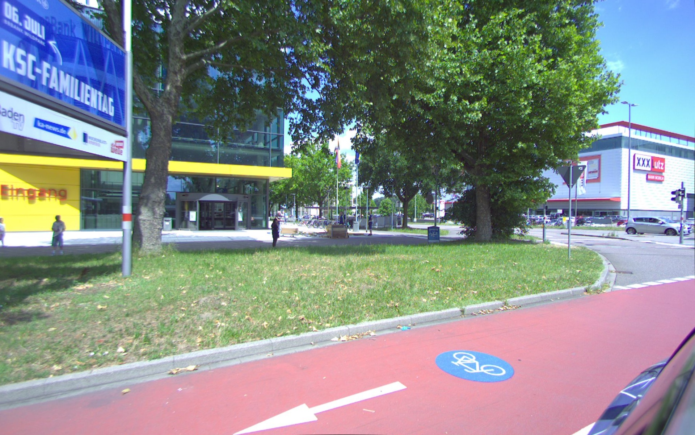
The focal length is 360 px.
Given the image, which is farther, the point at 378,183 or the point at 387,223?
the point at 387,223

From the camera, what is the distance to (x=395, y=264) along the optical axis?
8612mm

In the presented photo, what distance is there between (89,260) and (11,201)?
67.9 ft

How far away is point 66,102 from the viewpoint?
17.6 ft

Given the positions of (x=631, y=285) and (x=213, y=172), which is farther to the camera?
(x=213, y=172)

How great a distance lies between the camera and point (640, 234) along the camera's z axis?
2591 cm

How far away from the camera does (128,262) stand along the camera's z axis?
9047mm

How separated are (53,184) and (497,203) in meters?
28.4

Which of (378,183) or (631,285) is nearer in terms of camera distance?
(631,285)

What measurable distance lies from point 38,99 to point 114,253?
6.50 m

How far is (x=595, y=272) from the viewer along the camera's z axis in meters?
8.52

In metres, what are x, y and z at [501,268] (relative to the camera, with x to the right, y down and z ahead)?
(3.77, 1.26, 8.53)

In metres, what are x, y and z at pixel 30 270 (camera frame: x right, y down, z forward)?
(-6.81, 1.19, 7.84)

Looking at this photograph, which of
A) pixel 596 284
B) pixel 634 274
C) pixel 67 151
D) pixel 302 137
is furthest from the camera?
pixel 302 137

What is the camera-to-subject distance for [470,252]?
435 inches

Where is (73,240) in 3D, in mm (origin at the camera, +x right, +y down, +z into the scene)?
(-14995, 1435, 20008)

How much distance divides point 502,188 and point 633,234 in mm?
16018

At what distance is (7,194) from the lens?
2326 cm

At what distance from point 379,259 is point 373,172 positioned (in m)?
27.8

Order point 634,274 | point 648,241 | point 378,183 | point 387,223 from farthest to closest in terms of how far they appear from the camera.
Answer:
point 387,223
point 378,183
point 648,241
point 634,274

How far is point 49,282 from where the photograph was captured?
6.56 m

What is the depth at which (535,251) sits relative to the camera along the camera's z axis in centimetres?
1244

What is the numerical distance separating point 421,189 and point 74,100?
37976 millimetres
